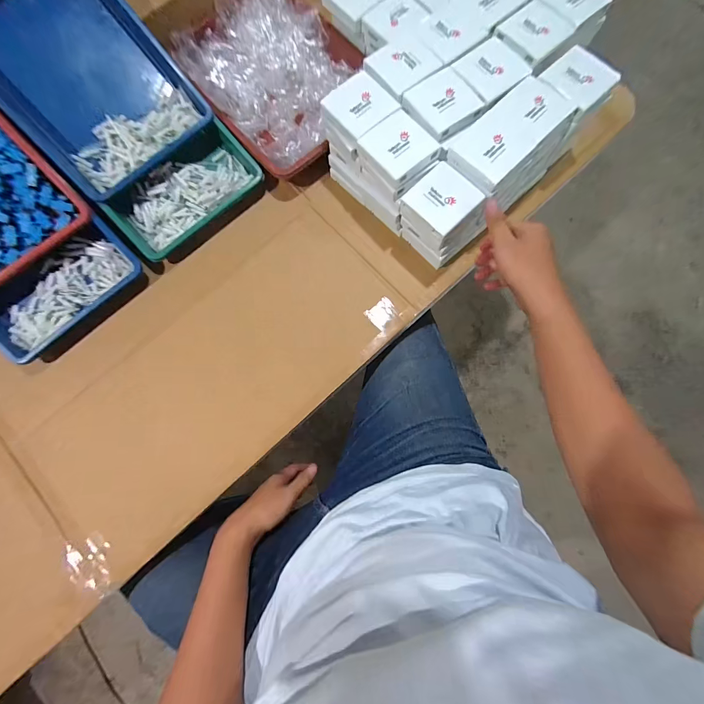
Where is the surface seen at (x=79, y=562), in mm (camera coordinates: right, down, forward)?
(-388, 299, 489)

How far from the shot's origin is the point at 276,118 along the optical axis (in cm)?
60.8

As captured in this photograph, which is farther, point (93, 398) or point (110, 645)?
point (110, 645)

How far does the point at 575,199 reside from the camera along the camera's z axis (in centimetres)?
143.8

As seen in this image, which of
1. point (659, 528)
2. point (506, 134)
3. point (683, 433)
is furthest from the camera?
point (683, 433)

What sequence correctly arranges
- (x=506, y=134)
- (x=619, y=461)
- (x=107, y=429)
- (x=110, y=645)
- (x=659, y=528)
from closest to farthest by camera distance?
(x=659, y=528) → (x=619, y=461) → (x=506, y=134) → (x=107, y=429) → (x=110, y=645)

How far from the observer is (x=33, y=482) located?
517 mm

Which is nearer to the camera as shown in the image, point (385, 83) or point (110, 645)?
point (385, 83)

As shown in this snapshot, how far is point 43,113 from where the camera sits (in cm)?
52.9

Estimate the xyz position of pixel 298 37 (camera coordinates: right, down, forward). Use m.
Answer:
(-0.096, -0.568, 0.621)

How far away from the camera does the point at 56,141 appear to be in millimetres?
535

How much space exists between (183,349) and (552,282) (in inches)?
21.32

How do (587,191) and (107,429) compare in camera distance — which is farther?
(587,191)

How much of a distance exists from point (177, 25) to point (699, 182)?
1801mm

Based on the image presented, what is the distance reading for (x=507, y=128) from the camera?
47.5 centimetres

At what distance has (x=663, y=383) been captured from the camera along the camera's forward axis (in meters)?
1.392

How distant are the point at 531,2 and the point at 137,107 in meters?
0.641

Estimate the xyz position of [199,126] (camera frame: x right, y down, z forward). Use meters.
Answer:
(-0.255, -0.377, 0.573)

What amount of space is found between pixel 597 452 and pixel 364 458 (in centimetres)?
28.1

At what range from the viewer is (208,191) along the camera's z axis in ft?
1.927

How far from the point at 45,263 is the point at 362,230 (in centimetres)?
51.5

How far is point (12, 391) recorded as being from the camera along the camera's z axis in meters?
0.547

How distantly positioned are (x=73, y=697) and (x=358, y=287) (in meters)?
1.521
